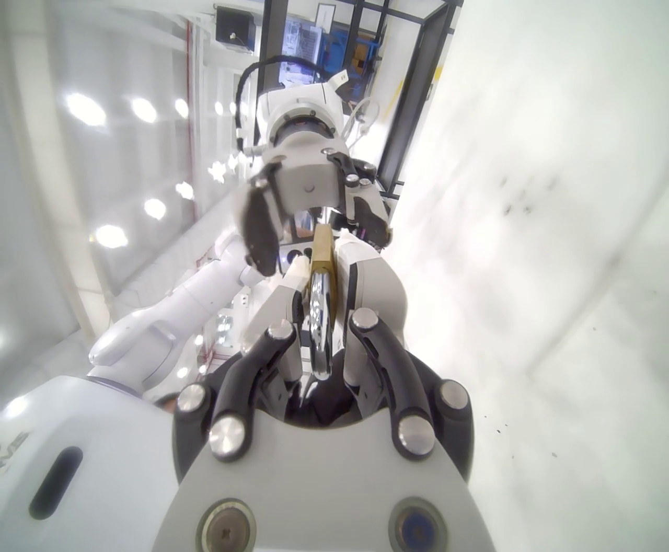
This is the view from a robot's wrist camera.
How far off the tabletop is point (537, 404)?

0.000 metres.

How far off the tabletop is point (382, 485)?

0.168 metres.

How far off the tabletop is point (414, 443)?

0.161 metres.

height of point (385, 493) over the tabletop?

0.168 metres.

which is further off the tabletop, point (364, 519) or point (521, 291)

Point (364, 519).

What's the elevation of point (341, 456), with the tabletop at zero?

0.177 metres.

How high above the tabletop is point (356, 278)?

0.169 metres.

